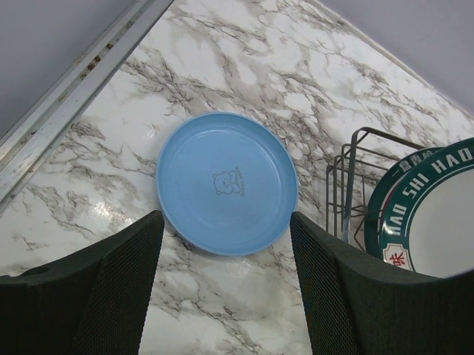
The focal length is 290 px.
From the jaws, the green-rimmed white plate seen at (426,232) is off to the right as seen in the photo.
With the green-rimmed white plate seen at (426,232) as the reference, the blue plate seen at (227,179) lies to the left in the picture.
